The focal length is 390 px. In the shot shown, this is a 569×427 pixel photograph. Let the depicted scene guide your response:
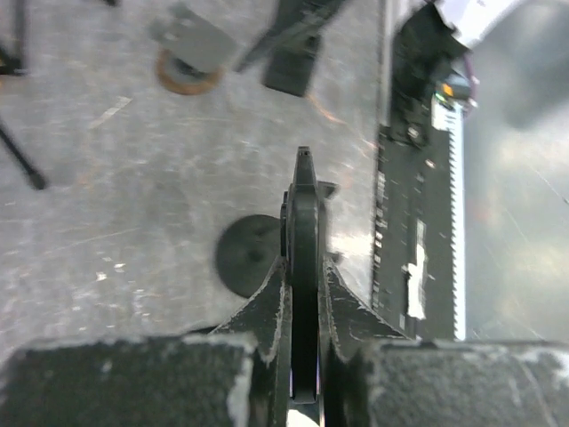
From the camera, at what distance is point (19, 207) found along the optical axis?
526mm

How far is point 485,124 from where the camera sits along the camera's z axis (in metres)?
0.591

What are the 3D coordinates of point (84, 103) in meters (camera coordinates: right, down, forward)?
(-0.283, -0.156, 0.569)

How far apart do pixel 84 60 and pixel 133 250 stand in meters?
0.297

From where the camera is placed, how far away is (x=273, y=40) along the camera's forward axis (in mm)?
255

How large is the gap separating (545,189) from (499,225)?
0.345ft

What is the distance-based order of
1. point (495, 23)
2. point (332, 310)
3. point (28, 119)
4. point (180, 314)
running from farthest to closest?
point (495, 23)
point (28, 119)
point (180, 314)
point (332, 310)

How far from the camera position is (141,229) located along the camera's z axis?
525 millimetres

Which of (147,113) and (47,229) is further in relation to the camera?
(147,113)

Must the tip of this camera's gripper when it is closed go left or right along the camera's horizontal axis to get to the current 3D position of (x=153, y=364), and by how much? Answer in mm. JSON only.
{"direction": "left", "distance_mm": 22}

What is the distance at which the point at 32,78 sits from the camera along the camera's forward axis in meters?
0.575

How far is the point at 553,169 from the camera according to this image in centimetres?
57.5

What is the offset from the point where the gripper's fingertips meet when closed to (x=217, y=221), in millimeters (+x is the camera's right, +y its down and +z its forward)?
(-100, -8, 383)

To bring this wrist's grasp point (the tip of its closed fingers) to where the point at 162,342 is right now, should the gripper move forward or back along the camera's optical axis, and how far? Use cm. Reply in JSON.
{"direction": "back", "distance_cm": 11.4}

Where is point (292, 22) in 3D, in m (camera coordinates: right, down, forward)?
(0.005, -0.119, 0.239)

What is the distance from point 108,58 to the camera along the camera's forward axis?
590mm

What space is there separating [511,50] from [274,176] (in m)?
0.474

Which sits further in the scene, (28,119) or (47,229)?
(28,119)

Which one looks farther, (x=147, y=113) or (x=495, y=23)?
(x=495, y=23)

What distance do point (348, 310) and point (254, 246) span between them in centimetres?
43.4

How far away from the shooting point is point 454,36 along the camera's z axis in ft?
1.466

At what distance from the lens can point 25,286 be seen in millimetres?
500

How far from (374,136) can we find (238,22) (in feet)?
0.931

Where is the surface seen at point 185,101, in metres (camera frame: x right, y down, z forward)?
(-0.144, -0.164, 0.578)

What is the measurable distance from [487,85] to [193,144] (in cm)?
48.2

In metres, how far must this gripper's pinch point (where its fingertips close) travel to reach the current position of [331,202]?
0.404

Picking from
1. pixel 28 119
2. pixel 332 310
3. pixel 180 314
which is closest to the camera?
pixel 332 310
